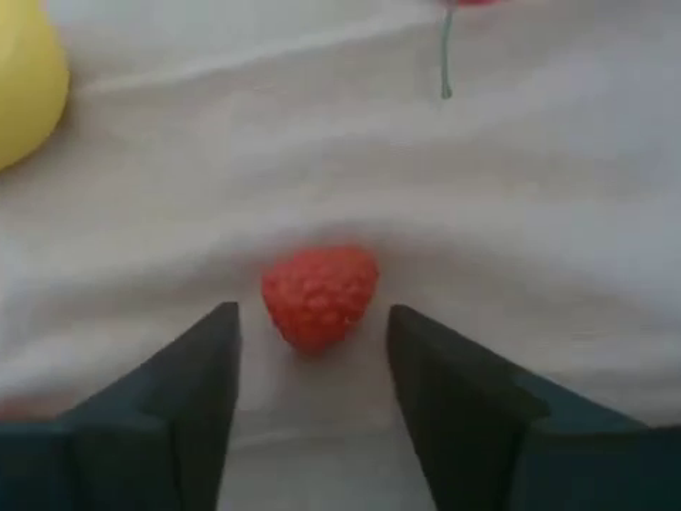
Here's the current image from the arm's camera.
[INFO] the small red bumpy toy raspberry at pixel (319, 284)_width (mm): 27
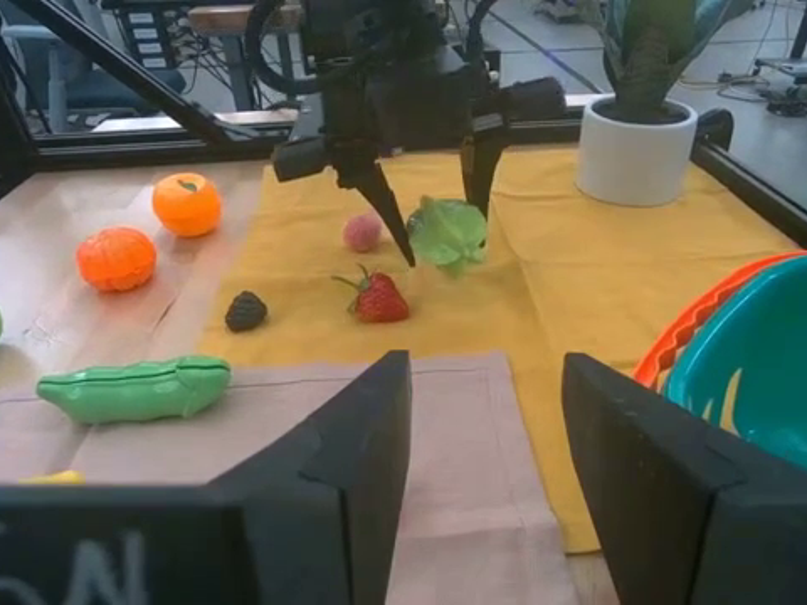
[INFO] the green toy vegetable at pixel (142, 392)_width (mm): 29
